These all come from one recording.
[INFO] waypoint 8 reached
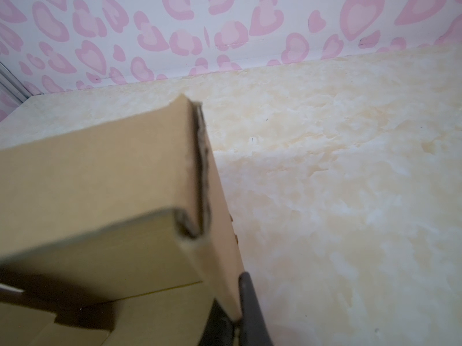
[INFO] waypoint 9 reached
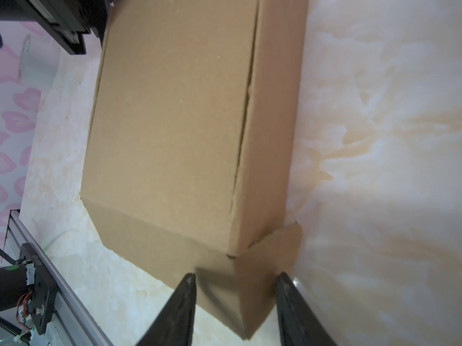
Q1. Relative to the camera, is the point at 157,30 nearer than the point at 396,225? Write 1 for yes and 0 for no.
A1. 0

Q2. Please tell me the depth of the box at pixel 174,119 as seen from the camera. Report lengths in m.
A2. Depth: 0.105 metres.

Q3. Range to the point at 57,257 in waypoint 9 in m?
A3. 0.314 metres from the camera.

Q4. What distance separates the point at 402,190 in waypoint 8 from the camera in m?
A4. Maybe 0.213 metres.

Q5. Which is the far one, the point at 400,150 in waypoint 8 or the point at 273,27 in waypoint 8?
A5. The point at 273,27 in waypoint 8.

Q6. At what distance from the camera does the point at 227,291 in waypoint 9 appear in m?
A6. Depth: 0.088 metres.

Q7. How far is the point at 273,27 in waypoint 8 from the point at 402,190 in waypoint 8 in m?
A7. Roughly 0.367 metres.

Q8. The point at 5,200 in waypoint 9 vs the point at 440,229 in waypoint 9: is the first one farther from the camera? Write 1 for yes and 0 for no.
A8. 1

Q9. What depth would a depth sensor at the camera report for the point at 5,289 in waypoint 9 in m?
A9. 0.300 metres from the camera.

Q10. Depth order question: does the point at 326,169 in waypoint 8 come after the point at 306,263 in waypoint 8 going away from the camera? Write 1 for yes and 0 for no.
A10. 1

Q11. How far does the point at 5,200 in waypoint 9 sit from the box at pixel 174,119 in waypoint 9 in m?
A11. Around 0.726 metres, point to point.

